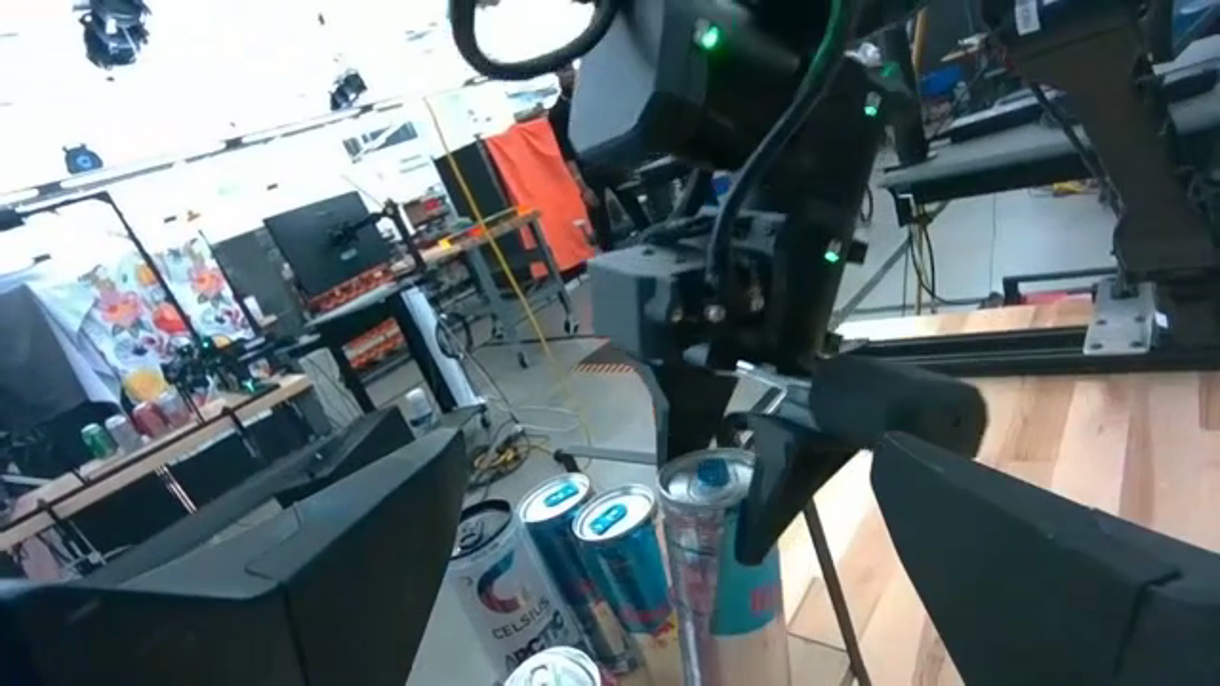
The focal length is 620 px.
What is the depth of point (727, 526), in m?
0.27
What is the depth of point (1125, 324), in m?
0.61
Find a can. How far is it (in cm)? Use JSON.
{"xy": [727, 591], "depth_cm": 27.7}
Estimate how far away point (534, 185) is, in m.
5.33
